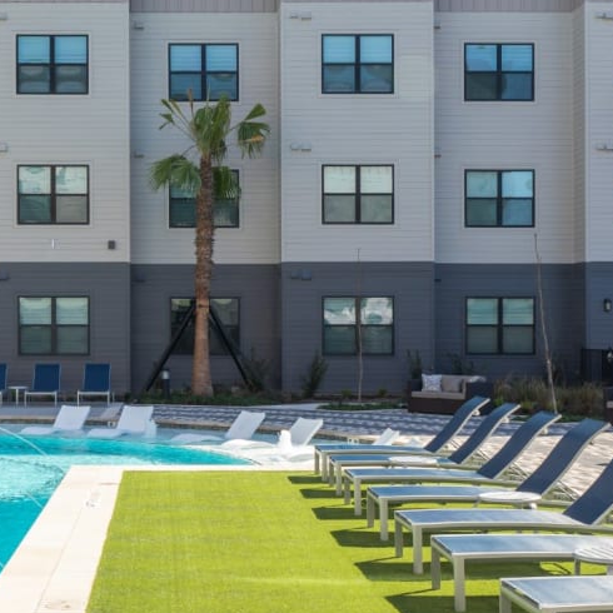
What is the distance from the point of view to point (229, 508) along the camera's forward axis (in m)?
14.3

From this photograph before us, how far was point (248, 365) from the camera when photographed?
1210 inches

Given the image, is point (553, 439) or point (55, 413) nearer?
point (553, 439)

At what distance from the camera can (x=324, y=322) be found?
30.4 metres

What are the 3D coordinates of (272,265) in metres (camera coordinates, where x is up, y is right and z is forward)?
(0.90, -0.76, 31.21)

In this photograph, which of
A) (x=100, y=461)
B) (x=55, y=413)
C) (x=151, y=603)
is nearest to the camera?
(x=151, y=603)

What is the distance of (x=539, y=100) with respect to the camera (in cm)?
3101

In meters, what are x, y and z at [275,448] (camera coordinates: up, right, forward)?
(-2.03, -0.44, 20.53)

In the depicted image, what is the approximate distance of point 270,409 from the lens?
27834 millimetres

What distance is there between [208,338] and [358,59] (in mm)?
6848

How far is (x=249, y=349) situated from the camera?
102 ft

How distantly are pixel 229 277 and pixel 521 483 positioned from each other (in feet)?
61.0

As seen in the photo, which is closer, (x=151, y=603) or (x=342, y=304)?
(x=151, y=603)

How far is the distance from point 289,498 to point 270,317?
16277 millimetres

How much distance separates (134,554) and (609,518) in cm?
386

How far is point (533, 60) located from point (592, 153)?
2617 millimetres

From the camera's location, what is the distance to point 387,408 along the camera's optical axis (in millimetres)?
28052

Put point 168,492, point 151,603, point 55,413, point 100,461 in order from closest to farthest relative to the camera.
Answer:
1. point 151,603
2. point 168,492
3. point 100,461
4. point 55,413

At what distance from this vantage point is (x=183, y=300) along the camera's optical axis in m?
31.0

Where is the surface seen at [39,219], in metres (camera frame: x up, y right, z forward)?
(1.87, -5.72, 30.27)

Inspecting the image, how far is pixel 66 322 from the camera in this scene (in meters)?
30.5

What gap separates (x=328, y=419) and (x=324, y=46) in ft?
29.1

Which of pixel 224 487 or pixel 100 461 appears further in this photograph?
pixel 100 461
